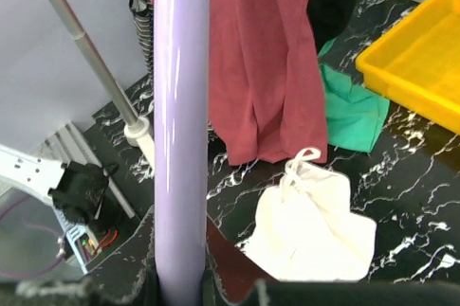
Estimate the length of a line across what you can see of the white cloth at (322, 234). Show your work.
True size ≈ 17.9 cm
Opposite edges: (265, 189), (367, 271)
Apparent size = sqrt((367 - 265)^2 + (271 - 189)^2) = 131 px
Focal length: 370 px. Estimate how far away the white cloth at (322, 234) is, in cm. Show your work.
Distance from the camera = focal length * true size / apparent size = 370 * 17.9 / 131 = 50.6 cm
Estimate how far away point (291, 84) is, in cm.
55.3
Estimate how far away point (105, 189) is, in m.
0.591
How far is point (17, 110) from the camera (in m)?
0.795
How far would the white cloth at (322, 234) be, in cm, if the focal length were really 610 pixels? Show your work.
Distance from the camera = focal length * true size / apparent size = 610 * 17.9 / 131 = 83.4 cm
